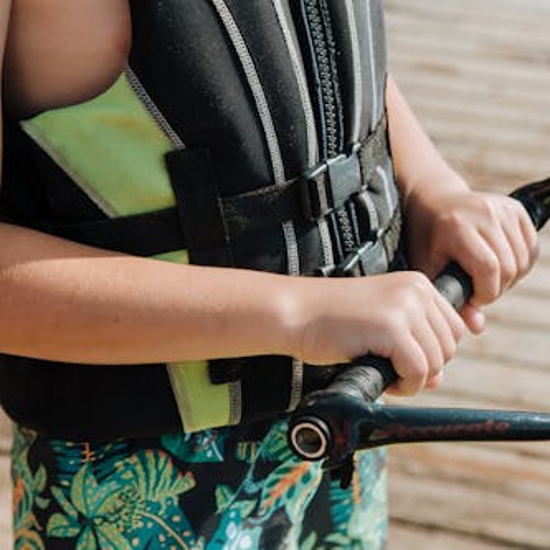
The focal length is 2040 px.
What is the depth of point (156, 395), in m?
1.471
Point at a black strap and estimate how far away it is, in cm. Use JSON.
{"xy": [230, 207], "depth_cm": 145.2}
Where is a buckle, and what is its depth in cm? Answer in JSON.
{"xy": [329, 185], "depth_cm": 150.5}
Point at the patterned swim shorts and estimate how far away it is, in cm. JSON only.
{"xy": [190, 493], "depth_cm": 151.5}
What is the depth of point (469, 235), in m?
1.565
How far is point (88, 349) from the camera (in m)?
1.388
